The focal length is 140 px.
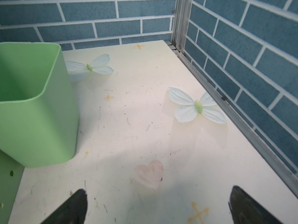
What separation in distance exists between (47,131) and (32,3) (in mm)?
332

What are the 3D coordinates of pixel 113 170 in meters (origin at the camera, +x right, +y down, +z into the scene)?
(-0.044, 0.068, 0.185)

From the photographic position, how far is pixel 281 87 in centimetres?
22.0

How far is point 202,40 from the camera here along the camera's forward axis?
377 mm

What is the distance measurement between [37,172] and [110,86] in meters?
0.170

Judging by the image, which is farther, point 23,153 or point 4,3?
point 4,3

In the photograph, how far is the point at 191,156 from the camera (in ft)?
0.653

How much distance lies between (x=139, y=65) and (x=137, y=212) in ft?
0.906

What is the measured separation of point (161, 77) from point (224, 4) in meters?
0.187

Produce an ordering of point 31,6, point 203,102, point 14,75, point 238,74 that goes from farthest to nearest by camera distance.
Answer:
point 31,6 > point 238,74 > point 203,102 > point 14,75

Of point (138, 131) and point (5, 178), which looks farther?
point (138, 131)

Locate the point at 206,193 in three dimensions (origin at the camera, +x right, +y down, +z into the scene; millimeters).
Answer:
(68, 90, 169)

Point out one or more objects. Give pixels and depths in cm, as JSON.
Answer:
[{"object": "light green plastic holder", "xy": [13, 115], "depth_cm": 11.6}]

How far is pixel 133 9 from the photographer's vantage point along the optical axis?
380 millimetres

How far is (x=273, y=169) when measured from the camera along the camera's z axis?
188mm

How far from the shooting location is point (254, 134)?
27.3cm

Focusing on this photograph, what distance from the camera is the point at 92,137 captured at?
0.706ft

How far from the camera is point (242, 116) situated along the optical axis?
30.5 centimetres
